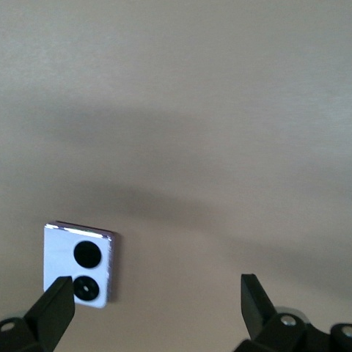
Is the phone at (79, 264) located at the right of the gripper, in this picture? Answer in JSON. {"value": false}
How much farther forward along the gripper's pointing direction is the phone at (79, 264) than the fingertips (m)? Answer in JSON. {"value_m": 0.128}
